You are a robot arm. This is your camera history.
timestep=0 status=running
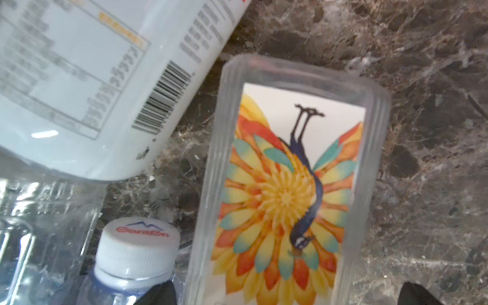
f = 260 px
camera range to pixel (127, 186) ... 0.159 m
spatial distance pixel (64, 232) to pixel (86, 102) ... 0.058 m
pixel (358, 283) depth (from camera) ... 0.137 m
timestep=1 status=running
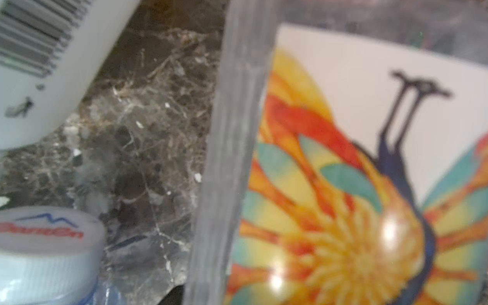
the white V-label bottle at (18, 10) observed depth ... 0.060 m
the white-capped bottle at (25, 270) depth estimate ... 0.077 m
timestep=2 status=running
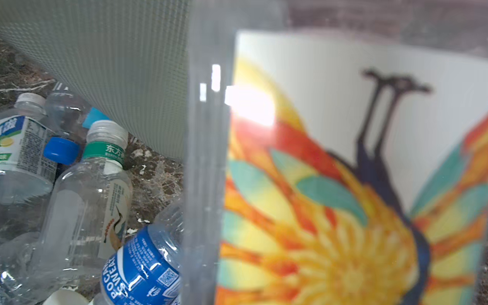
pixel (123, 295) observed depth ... 0.223 m
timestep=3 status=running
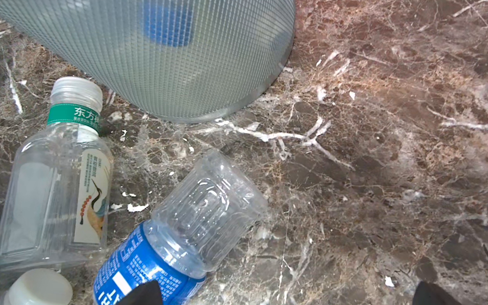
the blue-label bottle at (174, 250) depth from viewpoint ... 0.188 m
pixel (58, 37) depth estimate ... 0.171 m
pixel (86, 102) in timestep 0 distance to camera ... 0.091 m
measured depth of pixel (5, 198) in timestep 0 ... 0.104 m
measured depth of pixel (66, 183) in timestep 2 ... 0.294 m
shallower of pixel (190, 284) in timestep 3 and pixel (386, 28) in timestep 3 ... pixel (190, 284) in timestep 3
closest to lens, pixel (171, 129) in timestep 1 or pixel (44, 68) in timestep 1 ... pixel (44, 68) in timestep 1
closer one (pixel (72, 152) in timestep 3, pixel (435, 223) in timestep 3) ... pixel (435, 223) in timestep 3
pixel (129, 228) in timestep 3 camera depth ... 0.267 m
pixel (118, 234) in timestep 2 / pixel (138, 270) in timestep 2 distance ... 0.082 m
